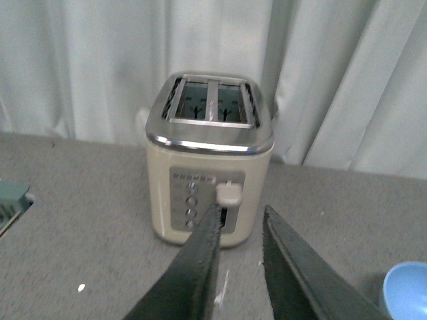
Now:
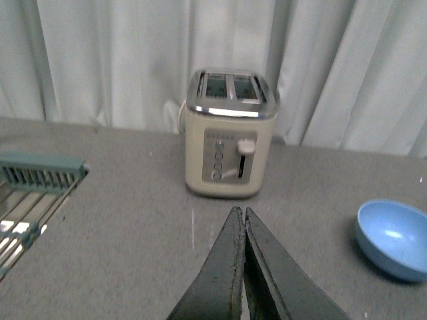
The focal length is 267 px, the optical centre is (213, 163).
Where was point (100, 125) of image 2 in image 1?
[59, 137]
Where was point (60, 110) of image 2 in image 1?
[9, 118]
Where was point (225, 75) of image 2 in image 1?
[207, 81]
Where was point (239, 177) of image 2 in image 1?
[221, 226]
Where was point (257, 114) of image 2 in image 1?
[245, 148]
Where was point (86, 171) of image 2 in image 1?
[30, 202]
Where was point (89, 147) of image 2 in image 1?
[40, 167]
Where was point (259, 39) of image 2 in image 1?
[253, 34]
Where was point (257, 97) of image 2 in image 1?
[248, 118]
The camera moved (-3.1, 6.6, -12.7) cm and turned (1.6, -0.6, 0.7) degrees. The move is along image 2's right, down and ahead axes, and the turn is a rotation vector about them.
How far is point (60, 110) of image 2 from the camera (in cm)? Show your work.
Same point in image 1: (9, 118)
Lens distortion: small
Corrected for the turn = (9, 118) rotated by (-1.6, 0.6, -0.7) degrees = (14, 128)
Disparity in x = 14 - 60 = -46 px
Pixels from centre = 14 - 213 = -199 px
Depth = (focal length * move right - pixels from centre * move ahead) / disparity = (267 * (-3.1) - (-199) * (-12.7)) / (-46) = (-827.7 - 2527.3) / (-46) = -3355 / (-46) = 72.9 cm
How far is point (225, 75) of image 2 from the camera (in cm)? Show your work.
Same point in image 1: (207, 81)
Lens distortion: small
Corrected for the turn = (207, 81) rotated by (-1.6, 0.6, -0.7) degrees = (209, 89)
Disparity in x = 209 - 225 = -16 px
Pixels from centre = 209 - 213 = -4 px
Depth = (focal length * move right - pixels from centre * move ahead) / disparity = (267 * (-3.1) - (-4) * (-12.7)) / (-16) = (-827.7 - 50.8) / (-16) = -878.5 / (-16) = 54.9 cm
